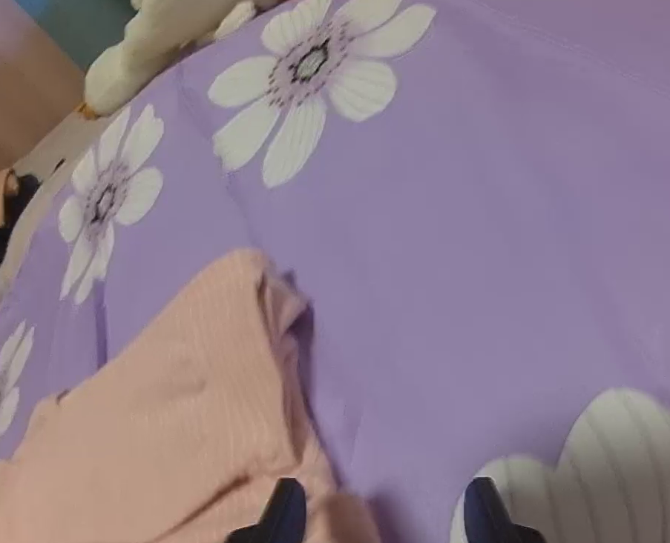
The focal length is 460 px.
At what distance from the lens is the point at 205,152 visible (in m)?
0.41

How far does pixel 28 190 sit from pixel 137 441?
705mm

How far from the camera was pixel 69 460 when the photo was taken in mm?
259

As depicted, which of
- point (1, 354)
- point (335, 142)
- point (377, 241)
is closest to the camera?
point (377, 241)

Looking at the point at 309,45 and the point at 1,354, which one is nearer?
the point at 309,45

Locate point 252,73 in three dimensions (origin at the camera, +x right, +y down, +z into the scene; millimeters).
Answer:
(-86, -204, 433)

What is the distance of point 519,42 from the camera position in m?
0.27

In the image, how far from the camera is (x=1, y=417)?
0.44 metres

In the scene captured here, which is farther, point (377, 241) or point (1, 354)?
point (1, 354)

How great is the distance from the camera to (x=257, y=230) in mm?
309

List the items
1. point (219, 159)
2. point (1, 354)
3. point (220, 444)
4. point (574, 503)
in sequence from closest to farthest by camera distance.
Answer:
1. point (574, 503)
2. point (220, 444)
3. point (219, 159)
4. point (1, 354)

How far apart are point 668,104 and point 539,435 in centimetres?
19.6

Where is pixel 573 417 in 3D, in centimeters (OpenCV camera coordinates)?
(7.8, 4.5, 13.0)

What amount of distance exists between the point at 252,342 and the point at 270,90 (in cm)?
29.5

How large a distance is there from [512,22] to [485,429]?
297mm

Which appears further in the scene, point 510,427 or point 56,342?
point 56,342

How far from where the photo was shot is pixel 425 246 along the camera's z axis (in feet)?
0.70

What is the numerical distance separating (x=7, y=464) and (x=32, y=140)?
1246 mm

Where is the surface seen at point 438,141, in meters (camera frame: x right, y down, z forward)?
(0.057, -0.077, 0.255)

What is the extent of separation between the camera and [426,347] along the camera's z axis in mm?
179

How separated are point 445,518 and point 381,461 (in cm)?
3.5

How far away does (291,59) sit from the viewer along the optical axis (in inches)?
16.24

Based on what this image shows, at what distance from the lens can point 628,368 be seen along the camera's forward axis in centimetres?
12.9
